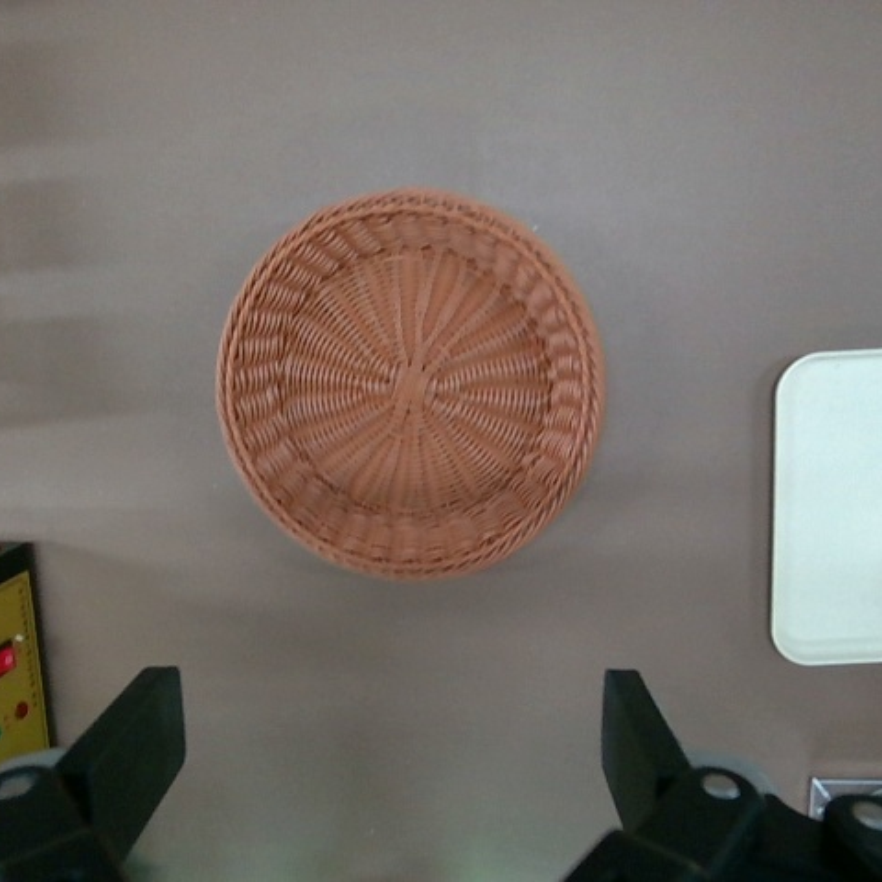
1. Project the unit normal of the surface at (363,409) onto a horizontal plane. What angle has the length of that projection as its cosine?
89 degrees
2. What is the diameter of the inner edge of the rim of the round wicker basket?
27.5 centimetres
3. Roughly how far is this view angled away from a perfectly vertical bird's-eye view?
10 degrees
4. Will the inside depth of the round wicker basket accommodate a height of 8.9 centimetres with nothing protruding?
no
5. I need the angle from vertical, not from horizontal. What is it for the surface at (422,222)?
29 degrees
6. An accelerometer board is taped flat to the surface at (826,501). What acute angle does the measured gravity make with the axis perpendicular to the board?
1 degree
